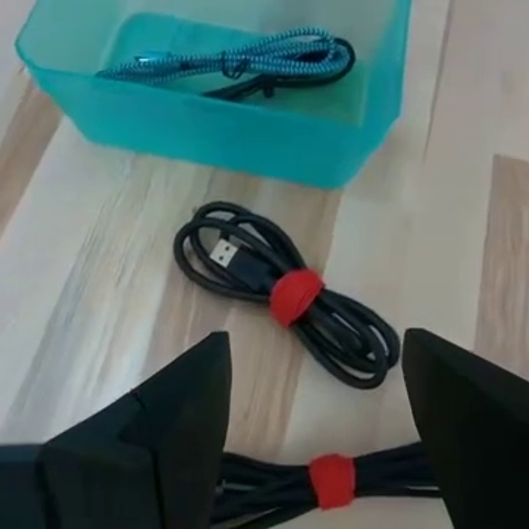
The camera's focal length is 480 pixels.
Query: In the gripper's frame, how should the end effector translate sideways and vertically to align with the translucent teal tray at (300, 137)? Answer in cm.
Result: Right 0.3 centimeters / up 3.6 centimeters
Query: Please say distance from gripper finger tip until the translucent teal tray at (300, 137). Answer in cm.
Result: About 15.2 centimeters
